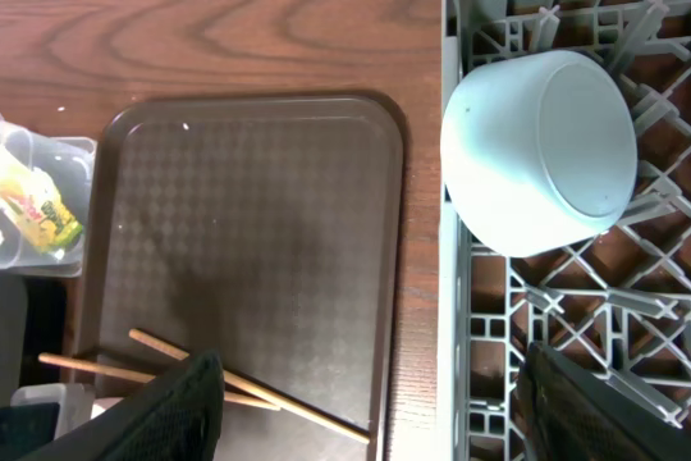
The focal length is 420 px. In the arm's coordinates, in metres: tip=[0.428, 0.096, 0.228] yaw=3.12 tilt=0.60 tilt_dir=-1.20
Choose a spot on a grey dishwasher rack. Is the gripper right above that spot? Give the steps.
Grey dishwasher rack: at (625, 334)
Spot straight below the gripper: (443, 309)
Error right in the picture ≈ 0.119 m
Error up in the picture ≈ -0.013 m
Picture right, in the arm's axes = (cos(yaw), sin(yaw)) = (cos(3.12), sin(3.12)) = (-1.000, 0.022)
Picture up, in the arm's axes = (-sin(yaw), cos(yaw)) = (-0.022, -1.000)
Move = error right × picture right + error up × picture up = 0.119 × (-1.000, 0.022) + (-0.013) × (-0.022, -1.000) = (-0.119, 0.016) m
New position = tip + move = (0.428, 0.096) + (-0.119, 0.016) = (0.309, 0.112) m
Distance to move = √((-0.119)² + 0.016²) = 0.120 m
Lined up (within 0.02 m)? 0.120 ≥ 0.02, so no
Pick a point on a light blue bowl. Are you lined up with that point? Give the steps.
Light blue bowl: at (541, 146)
Spot straight below the gripper: (443, 309)
Error right in the picture ≈ 0.057 m
Error up in the picture ≈ 0.086 m
Picture right, in the arm's axes = (cos(yaw), sin(yaw)) = (cos(3.12), sin(3.12)) = (-1.000, 0.022)
Picture up, in the arm's axes = (-sin(yaw), cos(yaw)) = (-0.022, -1.000)
Move = error right × picture right + error up × picture up = 0.057 × (-1.000, 0.022) + 0.086 × (-0.022, -1.000) = (-0.059, -0.085) m
New position = tip + move = (0.428, 0.096) + (-0.059, -0.085) = (0.369, 0.011) m
Distance to move = √((-0.059)² + (-0.085)²) = 0.103 m
Lined up (within 0.02 m)? 0.103 ≥ 0.02, so no
